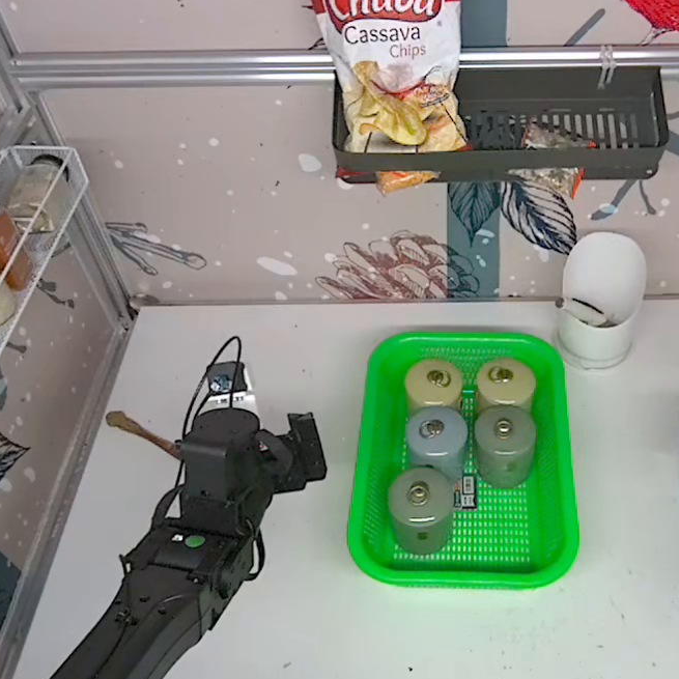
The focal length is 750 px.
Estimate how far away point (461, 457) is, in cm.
98.0
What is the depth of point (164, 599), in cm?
54.4
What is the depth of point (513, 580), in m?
0.813
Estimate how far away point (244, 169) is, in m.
1.103
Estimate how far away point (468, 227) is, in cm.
118.8
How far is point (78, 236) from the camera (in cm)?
113.7
